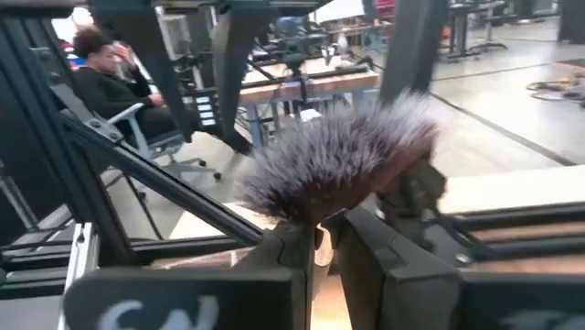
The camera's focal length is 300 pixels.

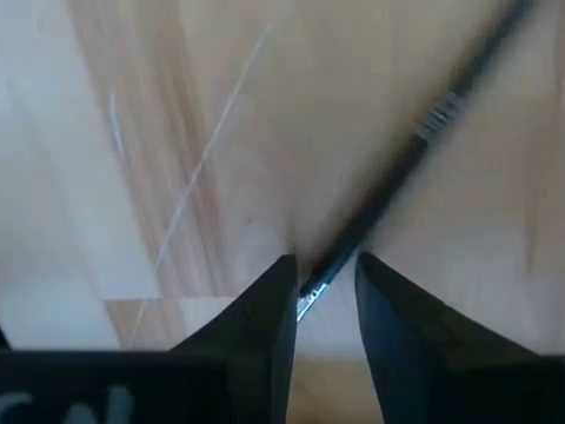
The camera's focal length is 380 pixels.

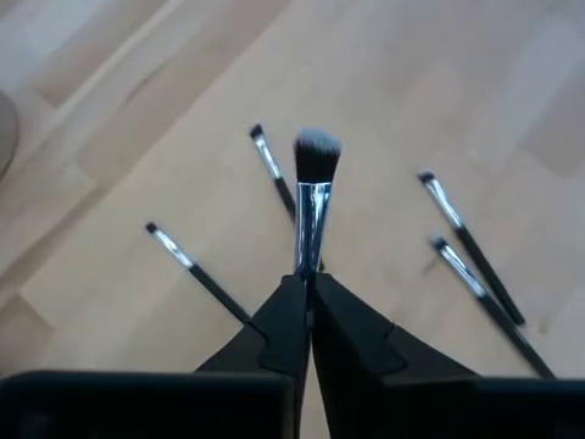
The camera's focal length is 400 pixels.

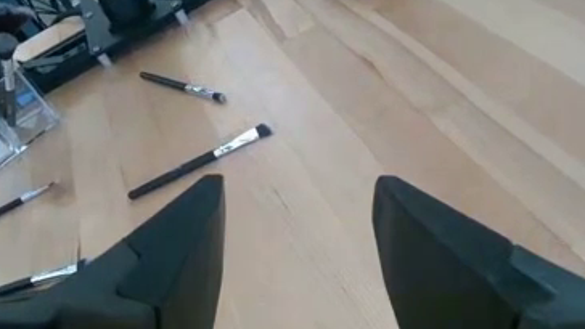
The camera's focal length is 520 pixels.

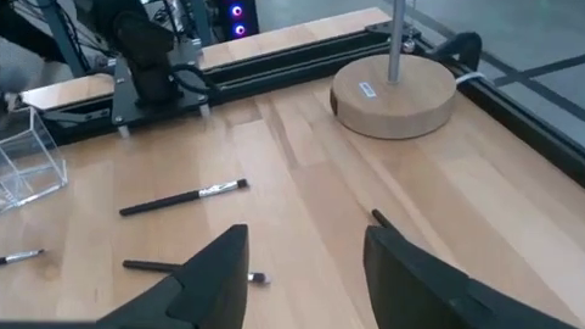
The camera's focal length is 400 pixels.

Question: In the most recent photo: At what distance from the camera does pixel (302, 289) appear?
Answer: 1 foot

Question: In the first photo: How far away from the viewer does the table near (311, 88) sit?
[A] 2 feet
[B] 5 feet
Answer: B

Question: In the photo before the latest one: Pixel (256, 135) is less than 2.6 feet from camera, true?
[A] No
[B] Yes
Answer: B

